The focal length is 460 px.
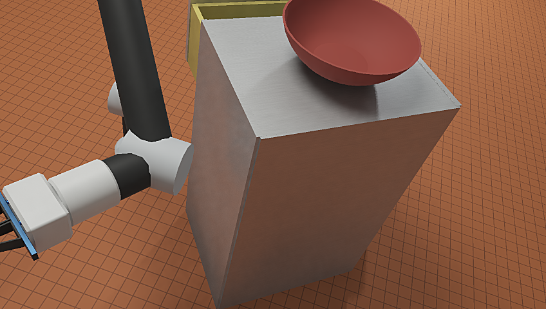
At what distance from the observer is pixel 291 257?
80.4 cm

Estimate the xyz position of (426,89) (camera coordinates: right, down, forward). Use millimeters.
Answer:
(213, -91, 641)

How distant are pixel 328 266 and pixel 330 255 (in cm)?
5.3

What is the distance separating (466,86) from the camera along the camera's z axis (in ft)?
4.956

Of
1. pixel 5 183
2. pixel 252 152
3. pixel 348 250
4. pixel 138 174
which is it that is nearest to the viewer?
pixel 252 152

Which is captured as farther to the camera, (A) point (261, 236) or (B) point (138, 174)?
(A) point (261, 236)

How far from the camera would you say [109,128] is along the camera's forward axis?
1110 mm

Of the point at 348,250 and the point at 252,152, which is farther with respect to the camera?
the point at 348,250

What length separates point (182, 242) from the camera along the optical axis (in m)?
0.947

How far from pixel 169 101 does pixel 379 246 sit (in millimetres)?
640

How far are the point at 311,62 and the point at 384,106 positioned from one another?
4.53 inches

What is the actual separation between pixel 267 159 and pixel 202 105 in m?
0.212

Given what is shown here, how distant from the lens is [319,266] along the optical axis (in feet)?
2.919

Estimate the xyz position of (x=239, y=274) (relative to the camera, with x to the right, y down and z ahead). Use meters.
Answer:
(-0.057, 0.202, 0.778)

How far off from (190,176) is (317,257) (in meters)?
0.284

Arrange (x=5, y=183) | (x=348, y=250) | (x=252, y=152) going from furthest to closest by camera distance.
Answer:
1. (x=5, y=183)
2. (x=348, y=250)
3. (x=252, y=152)

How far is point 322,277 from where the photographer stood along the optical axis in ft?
3.097

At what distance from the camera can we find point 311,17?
658 mm

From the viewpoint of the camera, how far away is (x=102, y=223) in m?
0.941

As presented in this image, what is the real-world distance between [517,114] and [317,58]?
1.167 meters

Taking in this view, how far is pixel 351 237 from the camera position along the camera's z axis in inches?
33.00

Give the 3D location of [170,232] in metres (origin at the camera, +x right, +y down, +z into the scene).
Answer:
(-0.213, 0.162, 0.956)

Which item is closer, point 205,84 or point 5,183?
point 205,84
